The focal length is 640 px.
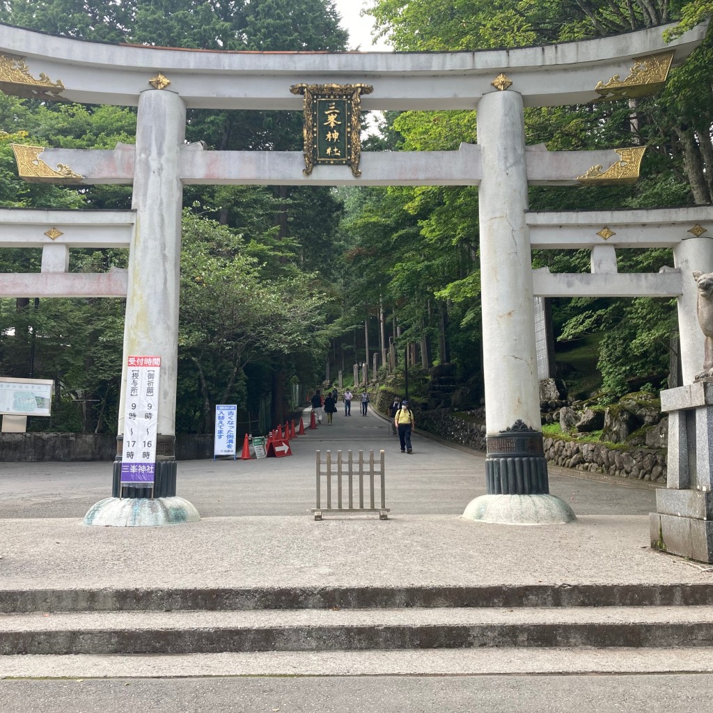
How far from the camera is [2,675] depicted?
4.40m

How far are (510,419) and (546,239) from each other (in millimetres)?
2729

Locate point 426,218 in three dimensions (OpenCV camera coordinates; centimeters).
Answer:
(296, -584, 2703)

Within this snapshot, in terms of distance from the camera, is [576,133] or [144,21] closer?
[576,133]

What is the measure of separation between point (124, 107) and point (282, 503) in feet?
83.1

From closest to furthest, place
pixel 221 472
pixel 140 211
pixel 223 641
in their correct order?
1. pixel 223 641
2. pixel 140 211
3. pixel 221 472

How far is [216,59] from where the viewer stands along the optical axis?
367 inches

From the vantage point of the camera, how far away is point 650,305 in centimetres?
1329

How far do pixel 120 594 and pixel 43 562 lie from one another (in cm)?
144

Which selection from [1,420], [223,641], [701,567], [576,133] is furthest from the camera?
[1,420]

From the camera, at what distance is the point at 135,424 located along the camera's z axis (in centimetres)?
863

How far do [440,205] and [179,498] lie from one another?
51.4ft

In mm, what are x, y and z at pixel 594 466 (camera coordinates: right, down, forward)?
(6224, 2889, 16734)

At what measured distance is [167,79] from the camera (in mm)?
9383

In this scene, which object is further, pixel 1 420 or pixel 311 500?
pixel 1 420

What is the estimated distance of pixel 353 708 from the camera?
385cm

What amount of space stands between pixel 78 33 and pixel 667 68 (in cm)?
3001

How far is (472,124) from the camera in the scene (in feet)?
48.5

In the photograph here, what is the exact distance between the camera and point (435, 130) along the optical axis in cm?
1581

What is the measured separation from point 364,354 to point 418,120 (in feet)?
166

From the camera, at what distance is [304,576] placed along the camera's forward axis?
18.8ft

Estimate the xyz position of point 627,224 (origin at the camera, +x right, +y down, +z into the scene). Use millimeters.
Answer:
(3950, -1922, 9312)

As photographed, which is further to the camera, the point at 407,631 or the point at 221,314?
the point at 221,314
